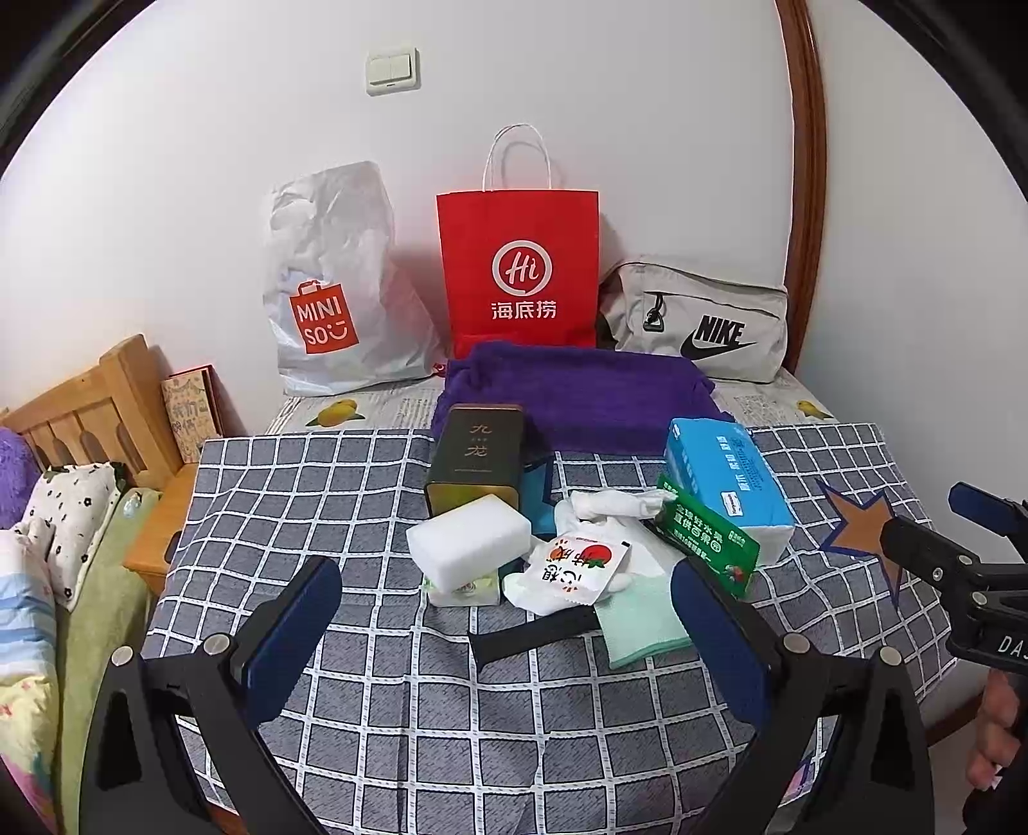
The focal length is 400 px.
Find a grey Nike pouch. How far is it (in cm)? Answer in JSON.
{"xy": [655, 306], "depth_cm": 56.1}
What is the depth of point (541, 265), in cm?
52.5
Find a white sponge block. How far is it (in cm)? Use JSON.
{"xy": [476, 537], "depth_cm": 27.3}
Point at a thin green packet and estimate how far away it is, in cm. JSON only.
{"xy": [687, 520], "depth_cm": 29.7}
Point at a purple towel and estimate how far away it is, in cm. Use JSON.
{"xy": [583, 398], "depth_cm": 52.7}
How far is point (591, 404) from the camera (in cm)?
51.3
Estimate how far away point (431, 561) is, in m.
0.26
